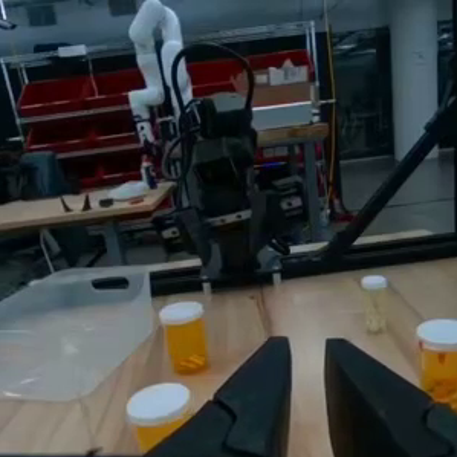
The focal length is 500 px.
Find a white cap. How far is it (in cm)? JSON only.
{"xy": [159, 404], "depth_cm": 34.7}
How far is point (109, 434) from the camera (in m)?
0.431
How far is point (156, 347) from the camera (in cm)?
58.9
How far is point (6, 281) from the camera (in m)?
4.009
